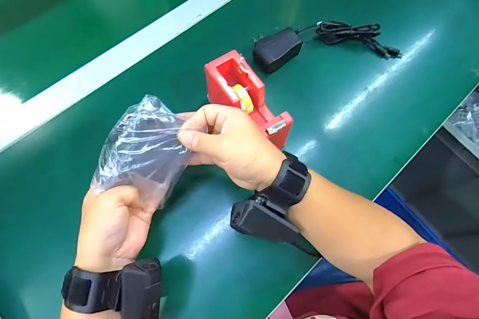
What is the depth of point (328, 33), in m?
0.397
